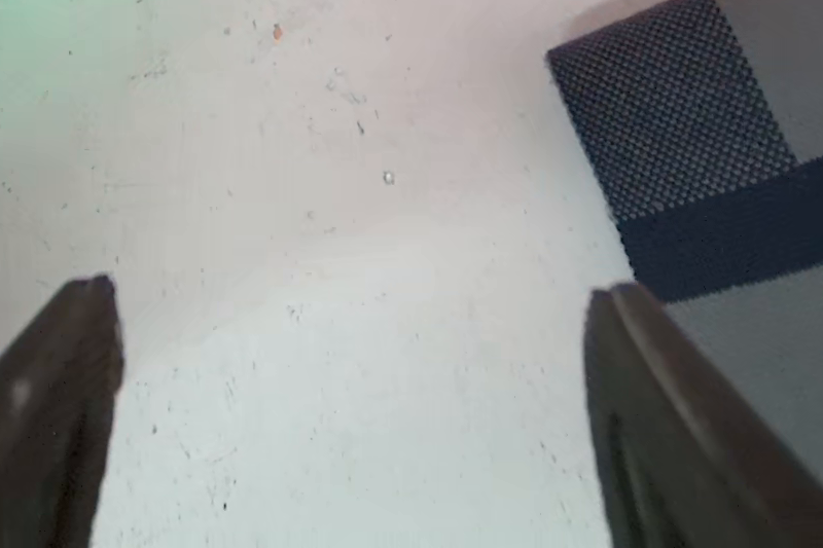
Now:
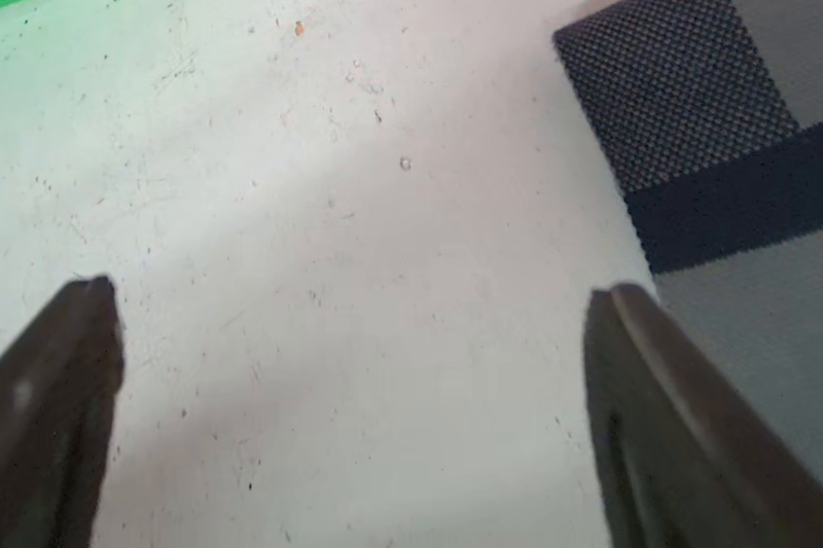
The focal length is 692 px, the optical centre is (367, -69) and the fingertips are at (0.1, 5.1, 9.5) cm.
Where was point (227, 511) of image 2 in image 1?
[201, 531]
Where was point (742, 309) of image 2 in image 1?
[735, 346]
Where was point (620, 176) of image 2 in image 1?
[614, 204]
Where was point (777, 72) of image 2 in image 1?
[775, 104]
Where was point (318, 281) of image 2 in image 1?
[296, 296]
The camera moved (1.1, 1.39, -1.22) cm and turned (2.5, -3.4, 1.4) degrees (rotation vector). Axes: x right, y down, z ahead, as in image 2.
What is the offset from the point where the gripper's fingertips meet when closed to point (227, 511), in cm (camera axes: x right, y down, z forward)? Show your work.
Match in image 1: (201, 531)
Lens distortion: small
With the camera's turn undone = (201, 531) rotated by (-2.5, 3.4, -1.4) degrees = (254, 582)
Disparity in y = 582 - 511 = 71 px
Pixels from centre = 582 - (-69) = 651 px
Depth = (focal length * move down - pixels from centre * move ahead) / disparity = (692 * 1.39 - 651 * (-1.22)) / 71 = (961.88 - (-794.22)) / 71 = 1756.1 / 71 = 24.7 cm
Right of the camera ≈ -5.0 cm
Down from the camera ≈ 19.3 cm
Offset = (right, down, depth) - fingertips = (-5.0, 19.3, 24.7) - (0.1, 5.1, 9.5) = (-5.1, 14.2, 15.2) cm
Would closing now pinch that exact spot? no
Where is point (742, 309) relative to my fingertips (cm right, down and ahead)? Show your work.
Match in image 1: (735, 346)
Lens distortion: small
With the camera's turn undone = (735, 346) rotated by (-2.5, 3.4, -1.4) degrees = (812, 394)
Disparity in y = 394 - 309 = 85 px
Pixels from centre = 394 - (-69) = 463 px
Depth = (focal length * move down - pixels from centre * move ahead) / disparity = (692 * 1.39 - 463 * (-1.22)) / 85 = (961.88 - (-564.86)) / 85 = 1526.74 / 85 = 18.0 cm
Right of the camera ≈ 9.8 cm
Down from the camera ≈ 9.2 cm
Offset = (right, down, depth) - fingertips = (9.8, 9.2, 18.0) - (0.1, 5.1, 9.5) = (9.7, 4.1, 8.5) cm
Would closing now pinch that exact spot? no
